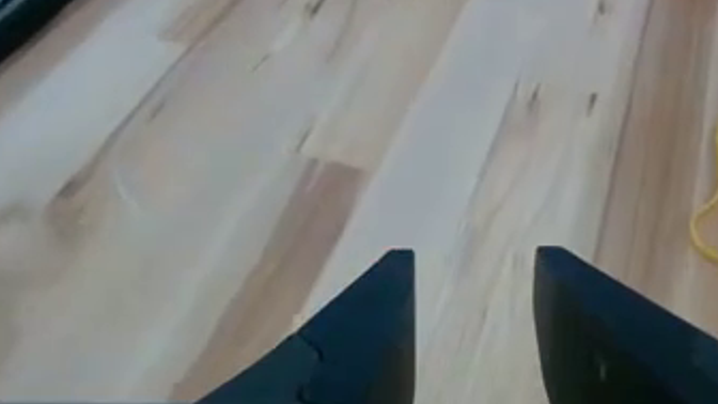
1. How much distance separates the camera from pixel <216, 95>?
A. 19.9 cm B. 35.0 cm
B
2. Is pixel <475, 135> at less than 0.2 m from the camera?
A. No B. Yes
A
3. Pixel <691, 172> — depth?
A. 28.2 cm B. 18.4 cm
A
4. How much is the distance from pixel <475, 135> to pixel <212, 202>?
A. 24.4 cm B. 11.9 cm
B
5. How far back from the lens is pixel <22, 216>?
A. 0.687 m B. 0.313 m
B
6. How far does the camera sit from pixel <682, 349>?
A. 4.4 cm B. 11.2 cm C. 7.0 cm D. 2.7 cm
C
